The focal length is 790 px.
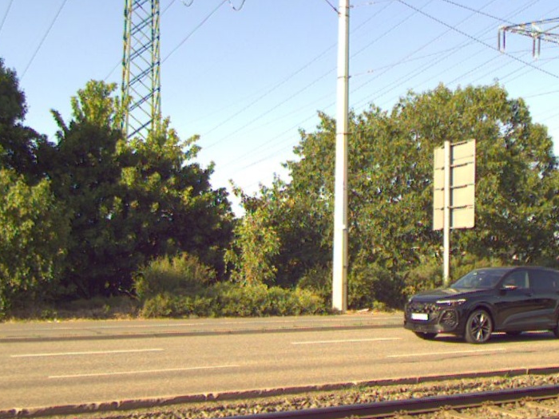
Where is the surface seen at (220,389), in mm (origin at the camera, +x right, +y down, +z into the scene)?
(-653, 1891, 8519)

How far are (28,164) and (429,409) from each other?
22679mm

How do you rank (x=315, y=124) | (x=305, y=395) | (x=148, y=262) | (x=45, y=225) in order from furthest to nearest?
1. (x=315, y=124)
2. (x=148, y=262)
3. (x=45, y=225)
4. (x=305, y=395)

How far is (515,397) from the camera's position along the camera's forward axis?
942 centimetres

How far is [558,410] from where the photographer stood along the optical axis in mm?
7917

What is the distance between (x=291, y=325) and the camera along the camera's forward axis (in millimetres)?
20341

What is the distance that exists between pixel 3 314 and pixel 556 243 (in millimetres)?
28635

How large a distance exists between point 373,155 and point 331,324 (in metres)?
15.7

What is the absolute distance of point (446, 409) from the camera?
8.65 meters

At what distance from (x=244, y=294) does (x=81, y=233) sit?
6.14 meters

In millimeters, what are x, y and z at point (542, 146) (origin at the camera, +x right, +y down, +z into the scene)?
(13656, -3095, 41354)

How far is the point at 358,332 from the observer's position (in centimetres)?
1785

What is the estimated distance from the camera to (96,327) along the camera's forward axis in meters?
18.1

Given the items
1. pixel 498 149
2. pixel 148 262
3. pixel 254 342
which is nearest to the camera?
pixel 254 342

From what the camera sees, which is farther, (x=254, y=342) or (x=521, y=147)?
(x=521, y=147)

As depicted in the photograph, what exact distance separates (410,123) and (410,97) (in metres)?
1.28

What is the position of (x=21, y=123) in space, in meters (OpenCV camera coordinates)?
(-8.71, -2.78, 26.49)

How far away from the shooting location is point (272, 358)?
41.0 ft

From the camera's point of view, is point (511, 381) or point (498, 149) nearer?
point (511, 381)

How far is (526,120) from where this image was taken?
136 feet

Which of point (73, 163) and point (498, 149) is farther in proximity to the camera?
point (498, 149)

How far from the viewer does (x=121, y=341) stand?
15661 mm

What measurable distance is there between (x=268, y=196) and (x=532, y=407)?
88.2 ft
